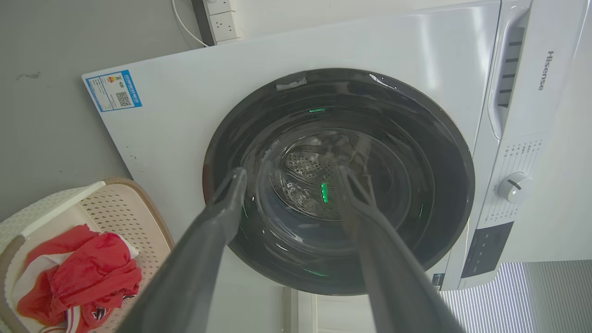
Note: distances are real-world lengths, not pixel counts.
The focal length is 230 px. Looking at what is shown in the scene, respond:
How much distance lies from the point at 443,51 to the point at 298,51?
8.44 inches

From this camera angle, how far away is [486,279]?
54.0 cm

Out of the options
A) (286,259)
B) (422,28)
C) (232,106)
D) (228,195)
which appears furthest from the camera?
(286,259)

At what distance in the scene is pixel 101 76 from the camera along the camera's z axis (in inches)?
17.34

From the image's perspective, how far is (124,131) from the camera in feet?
1.601

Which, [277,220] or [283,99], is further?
[277,220]

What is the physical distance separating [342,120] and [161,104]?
350 mm

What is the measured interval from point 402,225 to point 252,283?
16.86 inches

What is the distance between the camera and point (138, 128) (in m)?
0.477

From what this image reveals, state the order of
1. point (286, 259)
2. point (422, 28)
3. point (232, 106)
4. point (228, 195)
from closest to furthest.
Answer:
point (228, 195) < point (422, 28) < point (232, 106) < point (286, 259)

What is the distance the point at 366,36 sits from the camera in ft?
1.089

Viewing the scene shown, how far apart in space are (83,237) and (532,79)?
0.821m

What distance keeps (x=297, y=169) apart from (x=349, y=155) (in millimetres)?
117

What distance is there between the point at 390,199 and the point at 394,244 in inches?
17.22

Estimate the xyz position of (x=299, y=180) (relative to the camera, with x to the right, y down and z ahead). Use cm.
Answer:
(0.8, 4.8, 51.8)

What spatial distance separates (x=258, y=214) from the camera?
1.658 feet

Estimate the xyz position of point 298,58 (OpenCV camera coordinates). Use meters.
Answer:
(0.005, -0.160, 0.361)

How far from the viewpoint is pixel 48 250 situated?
0.366 metres

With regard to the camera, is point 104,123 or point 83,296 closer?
point 83,296

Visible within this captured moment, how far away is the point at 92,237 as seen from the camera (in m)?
0.425

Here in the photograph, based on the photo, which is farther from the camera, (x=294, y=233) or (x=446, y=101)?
(x=294, y=233)

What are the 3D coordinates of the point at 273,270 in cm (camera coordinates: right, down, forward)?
(-5.1, 25.8, 52.5)

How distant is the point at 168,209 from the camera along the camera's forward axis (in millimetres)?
565
